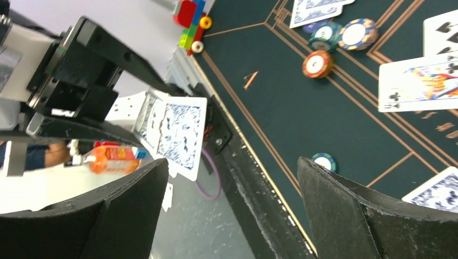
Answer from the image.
Quick check: fingertips to the card seen at [417, 80], along the approach axis, how far?
A: 0.092m B: 0.056m C: 0.152m
Answer: C
How far left/right must the TCP travel to sit in line with the card seen at [417, 80]?
A: right by 0.222m B: left by 0.222m
Answer: A
